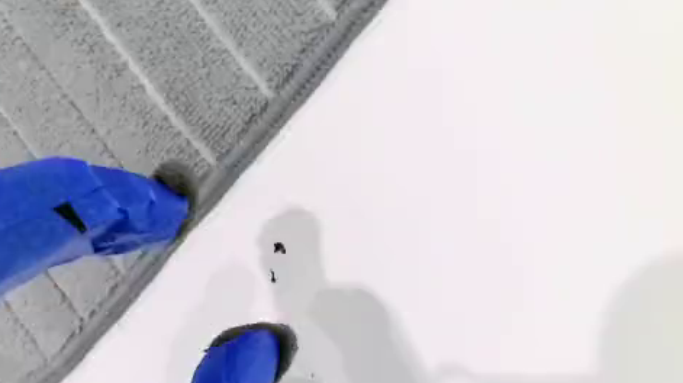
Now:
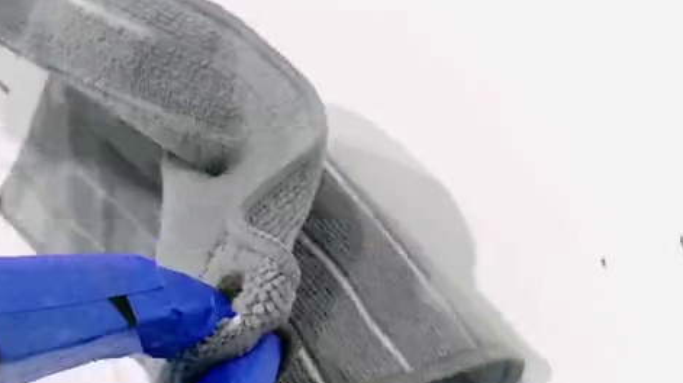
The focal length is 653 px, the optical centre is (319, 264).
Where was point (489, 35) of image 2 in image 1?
out of view
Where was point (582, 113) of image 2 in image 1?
out of view
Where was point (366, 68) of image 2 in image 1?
out of view
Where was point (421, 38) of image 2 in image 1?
out of view
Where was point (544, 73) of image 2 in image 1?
out of view
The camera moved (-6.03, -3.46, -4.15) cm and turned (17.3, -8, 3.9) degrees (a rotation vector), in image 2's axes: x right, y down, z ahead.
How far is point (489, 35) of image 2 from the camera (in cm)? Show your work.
Same point in image 1: out of view, so can't triangulate
Estimated depth ≈ 22.3 cm
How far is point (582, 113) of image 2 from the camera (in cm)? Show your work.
Same point in image 1: out of view, so can't triangulate
Estimated depth ≈ 20.8 cm
